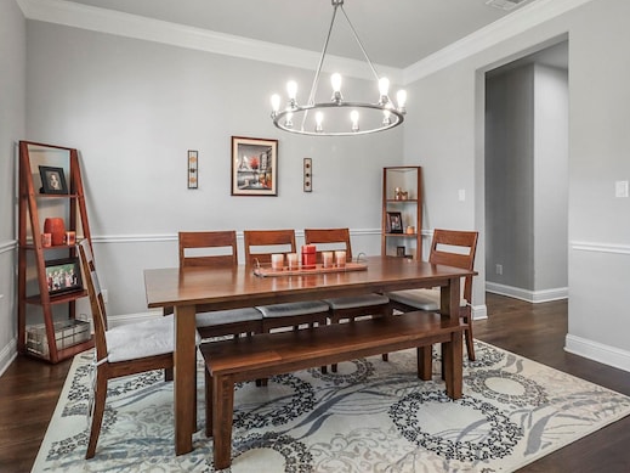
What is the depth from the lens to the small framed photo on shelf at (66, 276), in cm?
315.0
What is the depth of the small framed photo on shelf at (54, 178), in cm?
320.1
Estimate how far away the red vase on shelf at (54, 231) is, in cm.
313.1
